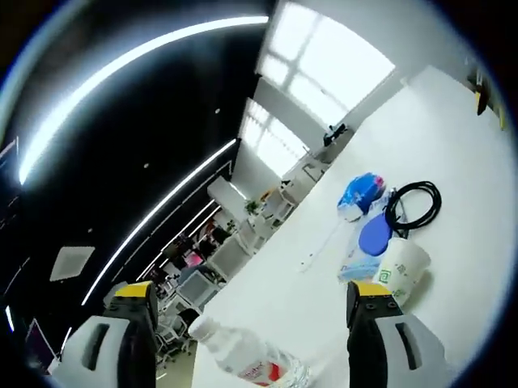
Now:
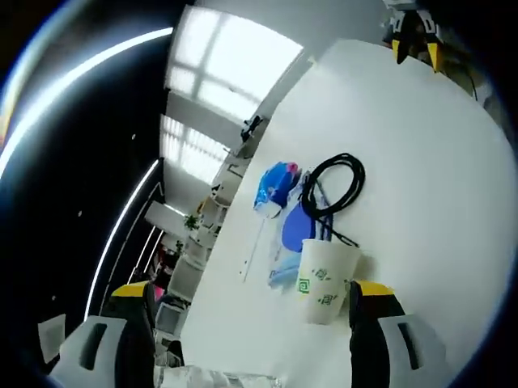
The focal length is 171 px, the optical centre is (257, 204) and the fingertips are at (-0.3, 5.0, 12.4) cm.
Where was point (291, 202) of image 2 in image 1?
[373, 211]
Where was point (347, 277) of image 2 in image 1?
[416, 280]
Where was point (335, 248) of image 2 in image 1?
[417, 250]
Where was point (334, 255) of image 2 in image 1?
[415, 256]
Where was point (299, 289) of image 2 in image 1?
[378, 279]
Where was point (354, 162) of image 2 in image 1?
[435, 192]
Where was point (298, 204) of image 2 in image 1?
[381, 214]
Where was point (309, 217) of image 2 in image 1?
[389, 227]
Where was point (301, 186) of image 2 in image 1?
[386, 199]
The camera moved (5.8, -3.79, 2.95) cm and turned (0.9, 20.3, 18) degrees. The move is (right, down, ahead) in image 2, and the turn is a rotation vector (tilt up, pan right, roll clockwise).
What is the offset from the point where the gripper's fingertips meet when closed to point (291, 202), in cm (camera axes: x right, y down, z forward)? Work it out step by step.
In image 1: (373, 211)
Lens distortion: too large to triangulate
Depth by eye: about 36.9 cm
Right of the camera: about 7.6 cm
Down from the camera: about -0.4 cm
From the fingertips = (right, down, depth) - fingertips = (7.6, -0.4, 36.9) - (-0.3, 5.0, 12.4) = (7.9, -5.4, 24.5) cm
If I closed now, would that point be between the fingertips? no
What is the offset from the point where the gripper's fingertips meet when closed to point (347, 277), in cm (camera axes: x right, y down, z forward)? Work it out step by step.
In image 1: (416, 280)
Lens distortion: too large to triangulate
Depth by eye: about 14.1 cm
Right of the camera: about 9.0 cm
Down from the camera: about 7.3 cm
From the fingertips = (right, down, depth) - fingertips = (9.0, 7.3, 14.1) - (-0.3, 5.0, 12.4) = (9.3, 2.3, 1.7) cm
If I closed now, would that point be between the fingertips? no
